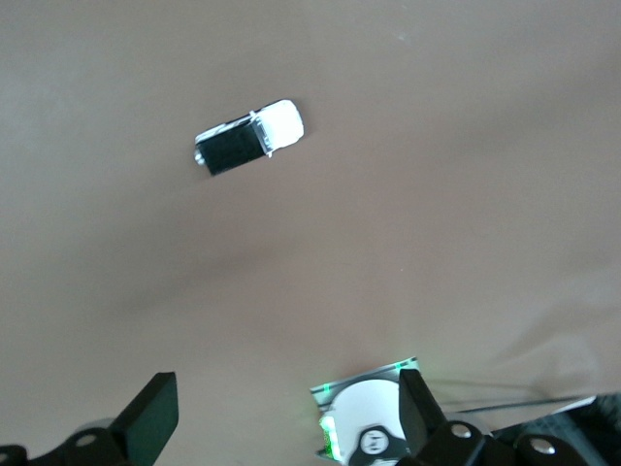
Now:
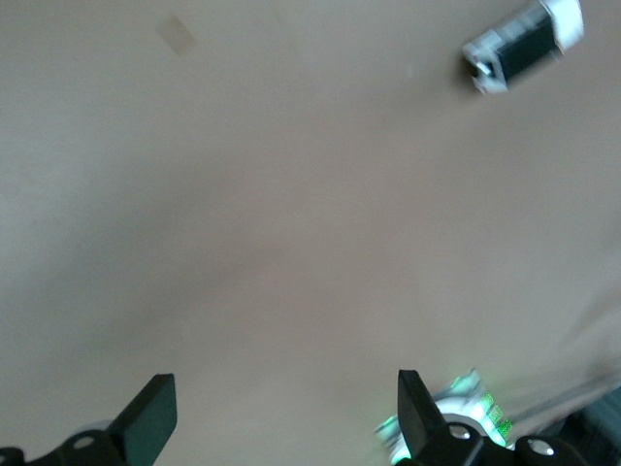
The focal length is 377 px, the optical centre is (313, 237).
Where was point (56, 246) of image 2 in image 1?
[44, 125]
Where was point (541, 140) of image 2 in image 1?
[518, 139]
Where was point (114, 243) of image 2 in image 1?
[96, 136]
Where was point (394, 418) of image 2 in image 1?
[328, 385]
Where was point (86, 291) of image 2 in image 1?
[63, 176]
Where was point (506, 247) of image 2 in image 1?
[467, 238]
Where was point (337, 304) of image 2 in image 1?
[292, 251]
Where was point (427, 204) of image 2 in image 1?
[395, 174]
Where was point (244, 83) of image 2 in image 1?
[242, 13]
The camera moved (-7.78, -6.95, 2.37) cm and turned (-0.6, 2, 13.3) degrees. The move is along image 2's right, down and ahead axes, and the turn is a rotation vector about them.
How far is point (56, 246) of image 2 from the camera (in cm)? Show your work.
In image 1: (44, 125)
Lens distortion: small
Corrected for the turn = (44, 125) rotated by (0.6, -2, -13.3) degrees = (3, 186)
Shift in y = 186 − 246 = -60 px
Pixels from centre = 186 − 237 = -51 px
Depth = (focal length × move down − pixels from centre × move ahead) ÷ shift = (377 × (-6.95) − (-51) × 2.37) ÷ (-60) = (-2620.15 − (-120.87)) ÷ (-60) = -2499.28 ÷ (-60) = 41.7 cm
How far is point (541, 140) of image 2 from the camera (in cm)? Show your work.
In image 1: (518, 139)
Lens distortion: small
Corrected for the turn = (518, 139) rotated by (0.6, -2, -13.3) degrees = (474, 94)
Shift in x = 474 − 541 = -67 px
Pixels from centre = 474 − 313 = 161 px
Depth = (focal length × move right − pixels from centre × move ahead) ÷ shift = (377 × (-7.78) − 161 × 2.37) ÷ (-67) = (-2933.06 − 381.57) ÷ (-67) = -3314.63 ÷ (-67) = 49.5 cm
